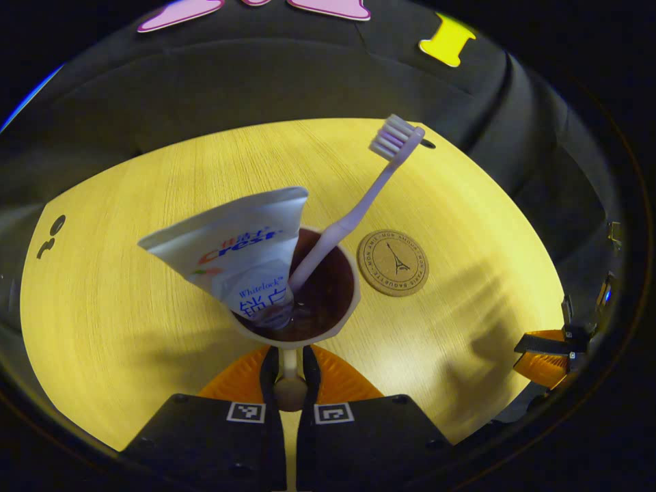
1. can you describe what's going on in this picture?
a gripper with orange and black fingers is at a cup that holds a toothpaste tube and a light purple toothbrush. a round brown coaster with an eiffel tower design lies next to the cup. there's dark fabric behind, with some pink and yellow shapes near the top.
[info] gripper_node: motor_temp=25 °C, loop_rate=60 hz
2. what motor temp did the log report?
the log reported a motor temp of 25 °c.
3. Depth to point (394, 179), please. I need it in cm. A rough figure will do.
I'd say 35cm.
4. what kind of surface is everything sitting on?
a light wood-grain tabletop
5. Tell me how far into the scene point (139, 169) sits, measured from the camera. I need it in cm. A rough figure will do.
Somewhere near 28cm.
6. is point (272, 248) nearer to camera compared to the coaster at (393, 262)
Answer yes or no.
Yes
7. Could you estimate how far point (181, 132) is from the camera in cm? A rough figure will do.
It's 29cm away.
